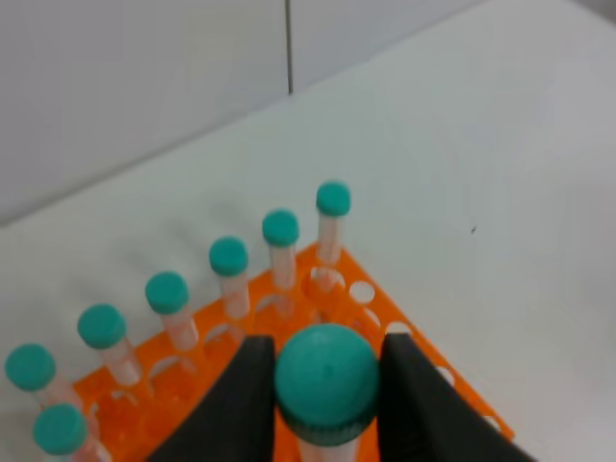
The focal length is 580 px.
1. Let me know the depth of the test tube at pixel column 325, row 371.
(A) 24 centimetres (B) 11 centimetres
B
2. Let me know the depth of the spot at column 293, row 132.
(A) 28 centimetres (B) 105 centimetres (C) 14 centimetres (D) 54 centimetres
D
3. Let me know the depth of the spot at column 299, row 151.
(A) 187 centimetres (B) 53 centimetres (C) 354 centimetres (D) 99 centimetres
B
